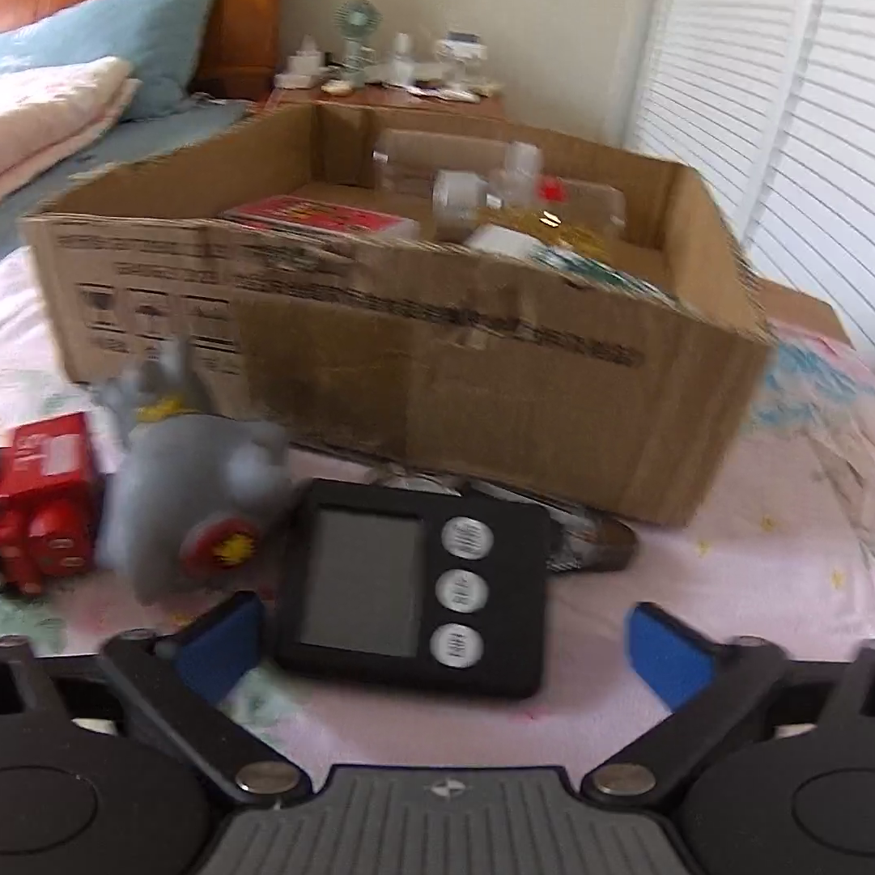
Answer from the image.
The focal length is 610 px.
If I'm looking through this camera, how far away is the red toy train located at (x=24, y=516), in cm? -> 14
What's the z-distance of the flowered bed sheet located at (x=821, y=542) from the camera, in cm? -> 19
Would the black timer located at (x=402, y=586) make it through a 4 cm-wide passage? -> No
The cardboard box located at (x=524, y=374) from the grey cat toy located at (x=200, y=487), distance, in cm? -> 9
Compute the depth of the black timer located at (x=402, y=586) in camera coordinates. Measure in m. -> 0.15
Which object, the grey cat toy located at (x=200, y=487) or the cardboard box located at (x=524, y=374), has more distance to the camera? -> cardboard box
